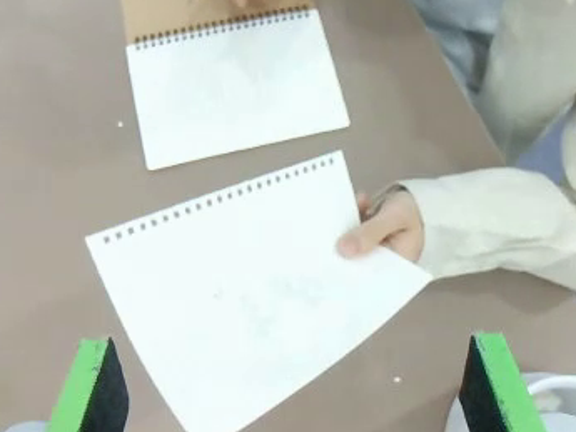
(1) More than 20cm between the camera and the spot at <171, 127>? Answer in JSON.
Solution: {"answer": true}
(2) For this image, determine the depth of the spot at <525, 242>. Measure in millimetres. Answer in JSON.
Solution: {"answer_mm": 509}
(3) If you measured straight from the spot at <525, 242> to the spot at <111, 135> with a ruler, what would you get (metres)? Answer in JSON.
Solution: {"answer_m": 0.412}
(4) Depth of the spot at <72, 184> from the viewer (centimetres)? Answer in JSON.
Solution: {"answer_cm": 58.4}
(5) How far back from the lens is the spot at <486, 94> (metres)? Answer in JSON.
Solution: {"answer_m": 0.692}
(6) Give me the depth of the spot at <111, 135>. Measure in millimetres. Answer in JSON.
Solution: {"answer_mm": 596}
